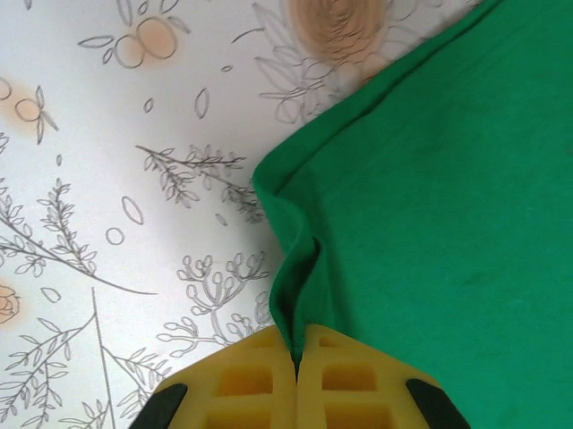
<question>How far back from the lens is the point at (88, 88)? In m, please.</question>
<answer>The depth of the point at (88, 88) is 0.112m.</answer>
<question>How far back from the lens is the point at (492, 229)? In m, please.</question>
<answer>The depth of the point at (492, 229) is 0.170m.</answer>
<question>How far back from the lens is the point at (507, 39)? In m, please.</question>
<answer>The depth of the point at (507, 39) is 0.148m.</answer>
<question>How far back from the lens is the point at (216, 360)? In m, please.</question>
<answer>The depth of the point at (216, 360) is 0.073m.</answer>
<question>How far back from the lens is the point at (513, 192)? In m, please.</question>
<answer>The depth of the point at (513, 192) is 0.167m.</answer>
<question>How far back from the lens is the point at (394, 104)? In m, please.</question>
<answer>The depth of the point at (394, 104) is 0.140m.</answer>
